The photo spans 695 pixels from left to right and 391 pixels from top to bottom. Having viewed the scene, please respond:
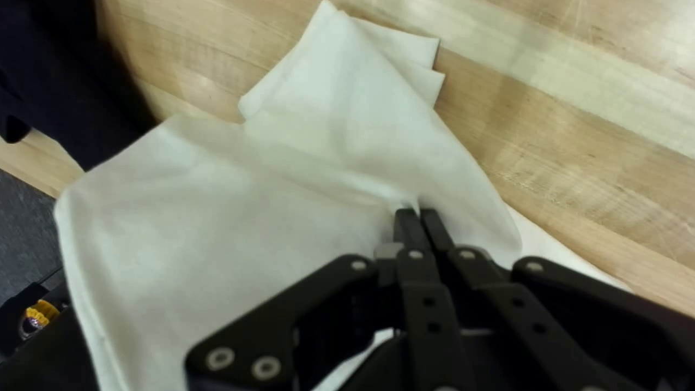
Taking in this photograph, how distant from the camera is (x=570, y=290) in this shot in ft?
0.35

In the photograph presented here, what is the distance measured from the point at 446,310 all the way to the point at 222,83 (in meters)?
0.22

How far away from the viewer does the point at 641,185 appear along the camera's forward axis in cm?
20.0

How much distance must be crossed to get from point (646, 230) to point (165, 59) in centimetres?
30.3

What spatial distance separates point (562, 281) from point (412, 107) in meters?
0.10

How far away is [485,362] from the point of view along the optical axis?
85mm

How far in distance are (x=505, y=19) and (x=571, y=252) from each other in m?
0.14

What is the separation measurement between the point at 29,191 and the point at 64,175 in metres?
2.75

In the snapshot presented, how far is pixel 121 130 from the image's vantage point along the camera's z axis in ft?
0.91

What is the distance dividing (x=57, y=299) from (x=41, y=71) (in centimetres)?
254.0

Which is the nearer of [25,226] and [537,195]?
[537,195]

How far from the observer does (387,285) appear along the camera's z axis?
120mm

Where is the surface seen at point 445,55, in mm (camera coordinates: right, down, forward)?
(49, -70, 199)

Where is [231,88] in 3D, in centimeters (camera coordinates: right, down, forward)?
(-7.5, -6.9, 25.8)

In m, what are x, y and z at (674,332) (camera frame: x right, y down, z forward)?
(0.076, 0.032, 0.092)

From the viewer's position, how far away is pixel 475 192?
0.18 meters

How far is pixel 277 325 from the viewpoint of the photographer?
93 millimetres

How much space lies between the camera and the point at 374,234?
0.17 meters

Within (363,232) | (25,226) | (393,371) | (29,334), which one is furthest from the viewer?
(25,226)

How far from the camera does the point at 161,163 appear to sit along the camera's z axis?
7.98 inches

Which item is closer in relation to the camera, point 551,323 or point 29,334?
point 551,323

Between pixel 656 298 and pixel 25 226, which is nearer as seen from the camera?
pixel 656 298

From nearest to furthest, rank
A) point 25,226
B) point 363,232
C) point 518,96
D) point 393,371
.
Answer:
point 393,371, point 363,232, point 518,96, point 25,226
